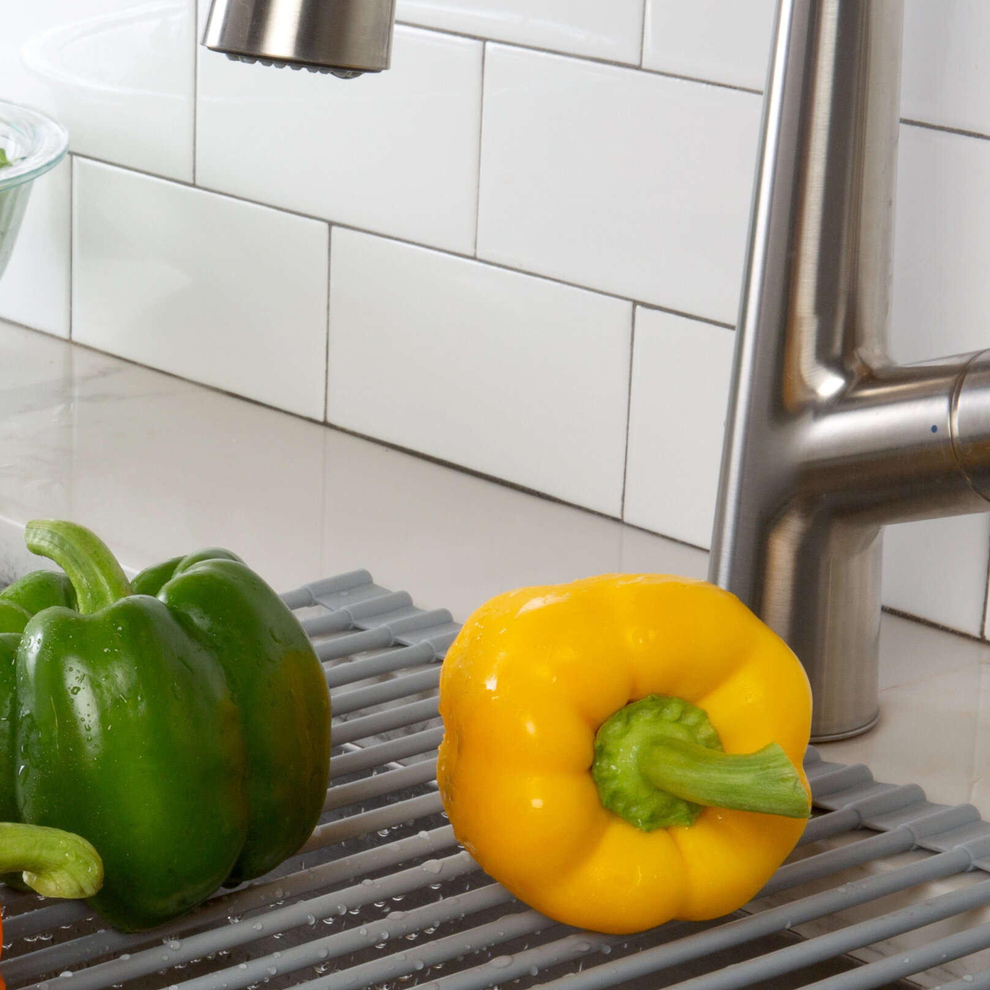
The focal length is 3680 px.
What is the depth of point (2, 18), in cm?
133.1
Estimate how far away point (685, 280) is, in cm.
110.4
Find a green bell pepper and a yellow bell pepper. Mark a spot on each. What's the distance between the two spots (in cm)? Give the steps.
Green bell pepper: at (132, 720), depth ≈ 87.2 cm
Yellow bell pepper: at (623, 750), depth ≈ 88.4 cm
Gap in the image plane ≈ 11.8 cm
Depth gap = 88.4 - 87.2 = 1.2 cm
Straight-line distance = √(gap in the image plane² + depth gap²) = √(11.8² + 1.2²) = 11.9 cm
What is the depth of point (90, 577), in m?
0.89
